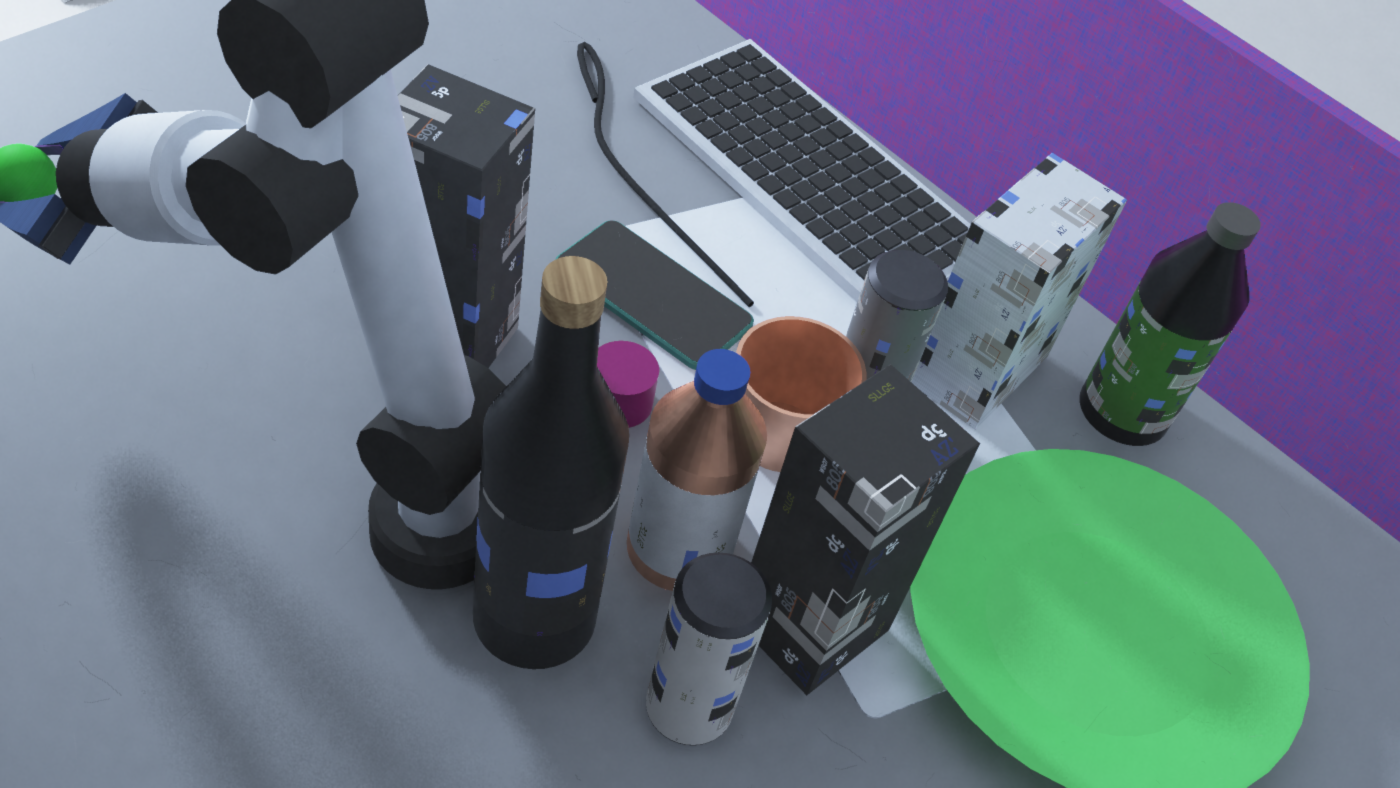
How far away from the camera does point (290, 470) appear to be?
0.946m

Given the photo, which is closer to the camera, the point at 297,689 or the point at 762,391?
the point at 297,689

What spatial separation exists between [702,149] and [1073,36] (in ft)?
1.272

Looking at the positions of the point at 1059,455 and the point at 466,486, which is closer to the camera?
the point at 466,486

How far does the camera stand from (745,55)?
125.6 cm

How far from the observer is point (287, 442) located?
96.0cm

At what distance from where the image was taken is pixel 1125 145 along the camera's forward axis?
1.343m

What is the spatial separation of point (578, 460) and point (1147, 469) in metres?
0.468

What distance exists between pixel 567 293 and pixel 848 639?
31.6cm

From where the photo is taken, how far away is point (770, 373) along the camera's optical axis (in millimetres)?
1015

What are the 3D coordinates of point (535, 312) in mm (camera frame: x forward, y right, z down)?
(1063, -119, -59)

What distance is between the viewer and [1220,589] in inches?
38.64

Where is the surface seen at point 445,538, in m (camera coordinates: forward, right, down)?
(0.890, -0.154, 0.088)

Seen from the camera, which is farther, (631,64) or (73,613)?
(631,64)

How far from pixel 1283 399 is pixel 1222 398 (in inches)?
2.51

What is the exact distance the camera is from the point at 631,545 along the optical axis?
93.3 cm

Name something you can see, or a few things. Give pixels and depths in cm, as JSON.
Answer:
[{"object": "box", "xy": [1015, 287], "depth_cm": 95.2}, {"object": "can", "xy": [707, 647], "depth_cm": 77.5}]

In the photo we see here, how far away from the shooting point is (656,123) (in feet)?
3.978
